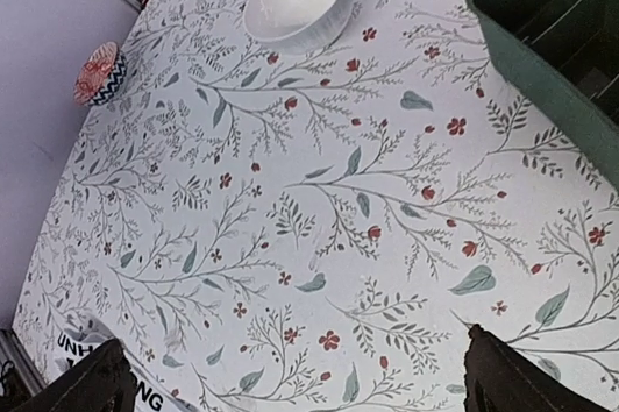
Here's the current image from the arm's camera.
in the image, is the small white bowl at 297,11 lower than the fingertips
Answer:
no
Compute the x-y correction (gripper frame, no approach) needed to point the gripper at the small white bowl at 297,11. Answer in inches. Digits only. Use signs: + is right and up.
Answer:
[0.2, 2.3]
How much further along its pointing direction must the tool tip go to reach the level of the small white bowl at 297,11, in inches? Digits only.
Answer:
15.3
